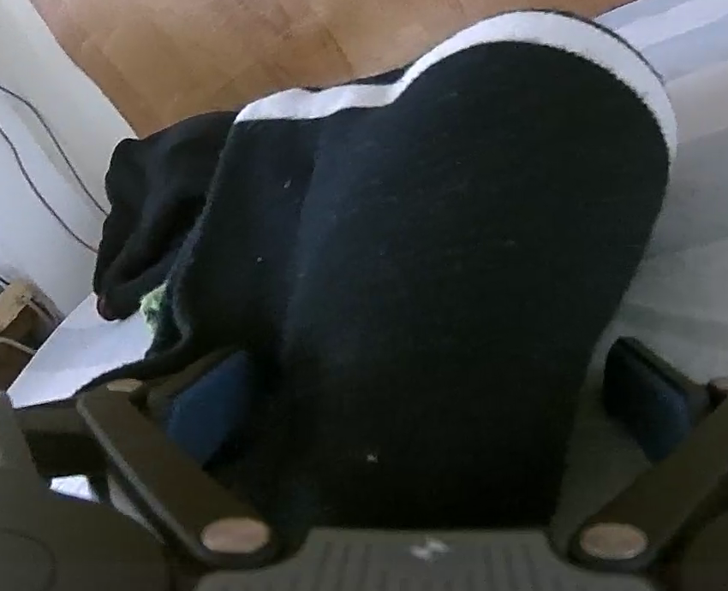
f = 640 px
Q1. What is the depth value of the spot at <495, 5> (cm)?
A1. About 45.7 cm

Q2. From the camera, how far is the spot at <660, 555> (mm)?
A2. About 57 mm

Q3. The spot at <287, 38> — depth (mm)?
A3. About 578 mm

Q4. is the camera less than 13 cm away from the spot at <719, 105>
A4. No

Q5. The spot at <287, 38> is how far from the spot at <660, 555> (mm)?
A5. About 599 mm

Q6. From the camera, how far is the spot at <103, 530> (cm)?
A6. About 6.1 cm

